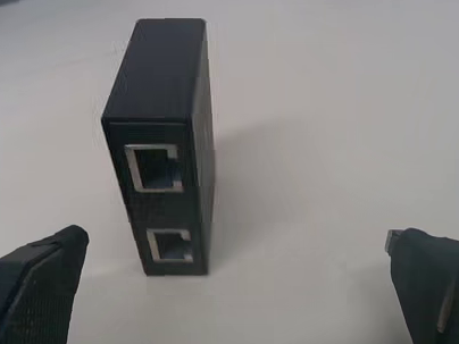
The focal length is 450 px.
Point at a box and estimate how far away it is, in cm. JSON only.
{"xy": [167, 137], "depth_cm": 9.2}
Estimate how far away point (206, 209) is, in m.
0.120
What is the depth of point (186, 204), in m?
0.103
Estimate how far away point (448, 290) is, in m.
0.074
